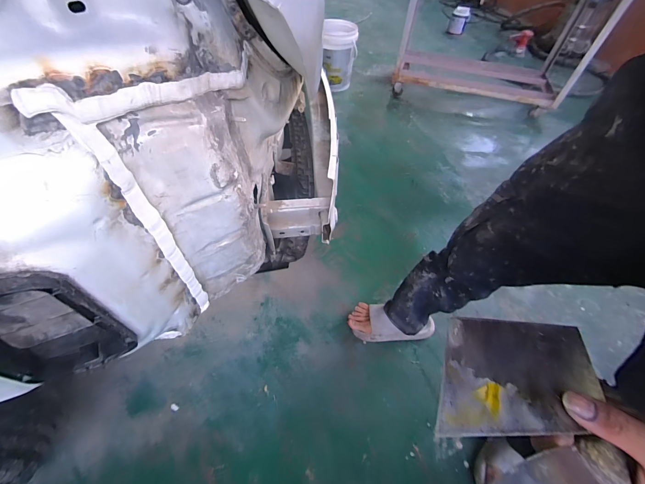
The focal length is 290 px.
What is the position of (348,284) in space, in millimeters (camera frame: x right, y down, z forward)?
(97, 158, 1067)

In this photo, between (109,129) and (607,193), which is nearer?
(109,129)

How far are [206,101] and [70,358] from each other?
336 mm

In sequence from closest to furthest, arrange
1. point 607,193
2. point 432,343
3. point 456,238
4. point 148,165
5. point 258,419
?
point 148,165 < point 607,193 < point 456,238 < point 258,419 < point 432,343

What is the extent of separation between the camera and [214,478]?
0.741 metres

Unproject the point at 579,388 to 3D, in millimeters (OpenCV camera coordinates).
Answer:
(190, 108, 211)

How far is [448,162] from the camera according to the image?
151.7cm

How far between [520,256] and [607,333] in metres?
0.770

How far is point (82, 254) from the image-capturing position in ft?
0.818

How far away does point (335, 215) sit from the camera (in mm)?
604

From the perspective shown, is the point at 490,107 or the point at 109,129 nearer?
the point at 109,129

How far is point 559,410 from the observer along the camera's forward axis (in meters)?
0.203

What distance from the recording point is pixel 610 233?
39.4 cm

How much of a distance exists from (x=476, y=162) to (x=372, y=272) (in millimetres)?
924

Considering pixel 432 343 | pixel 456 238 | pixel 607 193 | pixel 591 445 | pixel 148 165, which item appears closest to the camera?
pixel 591 445

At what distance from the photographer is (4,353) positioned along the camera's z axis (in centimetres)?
28.7

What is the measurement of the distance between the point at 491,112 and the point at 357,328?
177.2cm

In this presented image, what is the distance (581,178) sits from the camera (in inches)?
16.13

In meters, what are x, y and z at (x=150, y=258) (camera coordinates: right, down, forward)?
(-0.193, 0.019, 0.323)

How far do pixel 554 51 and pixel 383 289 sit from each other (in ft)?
6.757

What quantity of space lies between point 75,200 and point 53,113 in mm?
65

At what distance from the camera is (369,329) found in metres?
0.932

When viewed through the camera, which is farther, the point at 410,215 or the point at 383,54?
the point at 383,54
